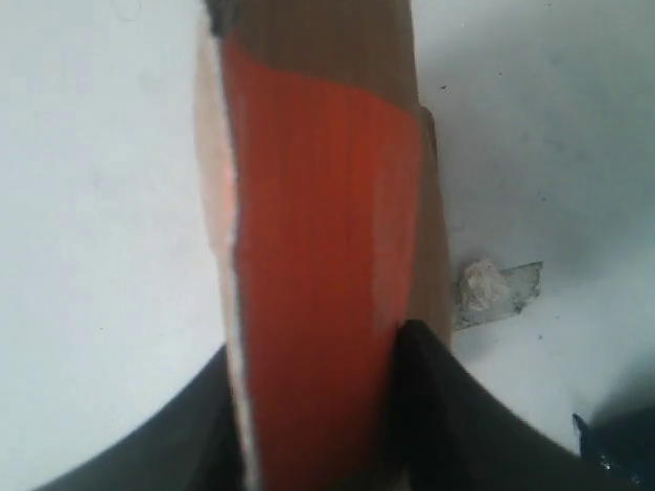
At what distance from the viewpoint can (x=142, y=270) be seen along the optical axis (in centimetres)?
24.1

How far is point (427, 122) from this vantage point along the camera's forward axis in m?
0.227

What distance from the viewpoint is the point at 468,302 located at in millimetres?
221

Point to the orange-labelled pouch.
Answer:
(318, 256)

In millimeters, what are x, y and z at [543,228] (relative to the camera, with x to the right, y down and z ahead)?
(93, -8, 224)

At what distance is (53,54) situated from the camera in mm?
246

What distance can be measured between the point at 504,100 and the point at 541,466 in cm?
18.8

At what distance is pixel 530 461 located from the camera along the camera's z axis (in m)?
0.075

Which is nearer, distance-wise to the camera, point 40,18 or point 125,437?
point 125,437

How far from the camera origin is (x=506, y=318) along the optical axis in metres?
0.225

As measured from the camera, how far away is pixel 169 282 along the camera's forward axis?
24.0 cm

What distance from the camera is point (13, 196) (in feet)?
0.810

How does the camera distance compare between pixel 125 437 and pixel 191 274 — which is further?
pixel 191 274

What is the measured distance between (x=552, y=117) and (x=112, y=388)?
0.231 meters

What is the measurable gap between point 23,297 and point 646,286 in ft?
0.915

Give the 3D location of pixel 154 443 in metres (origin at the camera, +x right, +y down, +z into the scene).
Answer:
(-0.026, 0.029, 0.079)

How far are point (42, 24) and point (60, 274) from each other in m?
0.121
